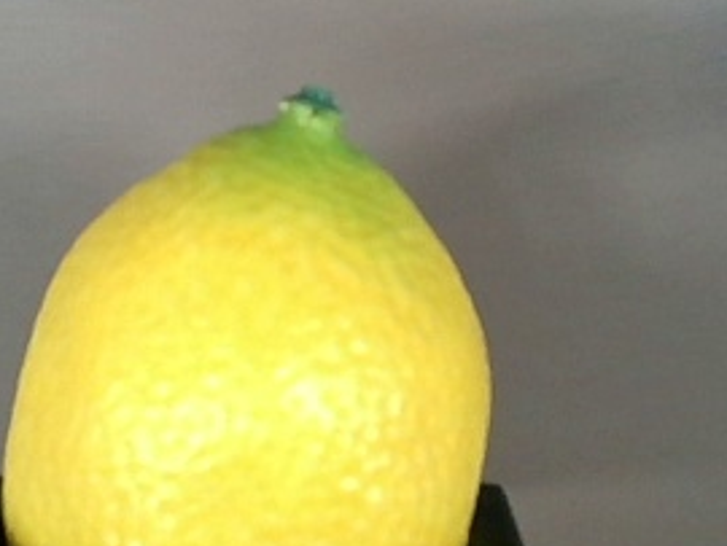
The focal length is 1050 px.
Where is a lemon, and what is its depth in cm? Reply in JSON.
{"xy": [246, 447], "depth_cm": 11.4}
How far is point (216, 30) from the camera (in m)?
0.21
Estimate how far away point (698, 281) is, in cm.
22.1
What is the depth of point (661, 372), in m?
0.22
